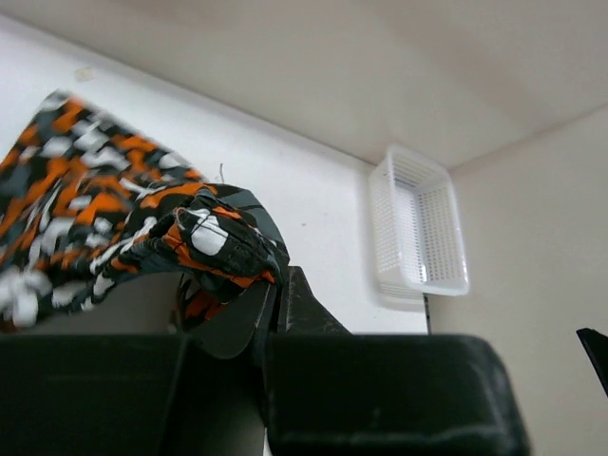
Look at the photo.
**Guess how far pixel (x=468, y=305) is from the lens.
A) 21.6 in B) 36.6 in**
B

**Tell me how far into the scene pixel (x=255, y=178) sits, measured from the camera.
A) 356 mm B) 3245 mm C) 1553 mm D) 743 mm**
D

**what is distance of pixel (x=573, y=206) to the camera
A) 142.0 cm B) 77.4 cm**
B

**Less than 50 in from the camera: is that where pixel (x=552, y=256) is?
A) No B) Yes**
B

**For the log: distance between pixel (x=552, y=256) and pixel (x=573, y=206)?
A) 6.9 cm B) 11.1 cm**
B

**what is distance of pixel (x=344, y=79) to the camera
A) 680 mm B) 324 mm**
A

